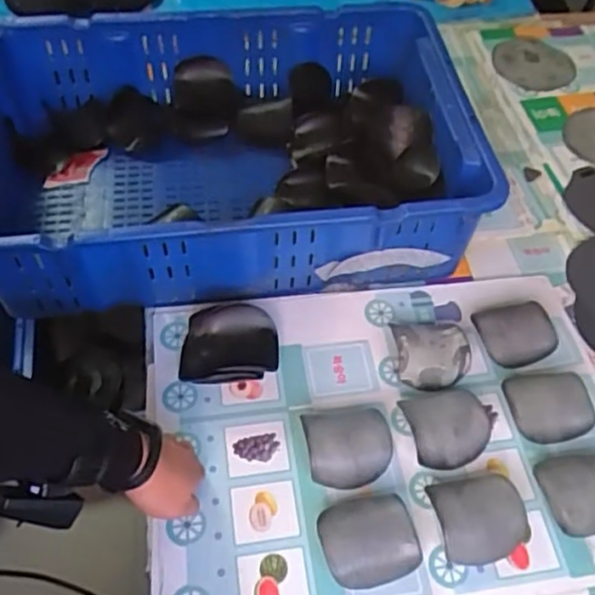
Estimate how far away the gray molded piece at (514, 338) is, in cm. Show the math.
Edge pixels: (502, 304), (532, 363)
Actual size: about 8.2 cm
Size in the image = sqrt((532 - 502)^2 + (363 - 304)^2) = 66 px
Focal length: about 670 px
Distance from the camera = focal length * actual size / size in the image = 670 * 8.2 / 66 = 83.2 cm
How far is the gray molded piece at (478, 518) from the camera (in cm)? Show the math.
Edge pixels: (467, 476), (495, 562)
Actual size: about 9.3 cm
Size in the image = sqrt((495 - 467)^2 + (562 - 476)^2) = 90 px
Distance from the camera = focal length * actual size / size in the image = 670 * 9.3 / 90 = 69.2 cm
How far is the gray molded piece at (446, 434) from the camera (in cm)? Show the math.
Edge pixels: (402, 414), (493, 414)
Actual size: about 10.2 cm
Size in the image = 493 - 402 = 91 px
Distance from the camera = focal length * actual size / size in the image = 670 * 10.2 / 91 = 75.1 cm
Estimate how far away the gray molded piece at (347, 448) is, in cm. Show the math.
Edge pixels: (307, 446), (392, 446)
Actual size: about 9.3 cm
Size in the image = 392 - 307 = 85 px
Distance from the camera = focal length * actual size / size in the image = 670 * 9.3 / 85 = 73.3 cm
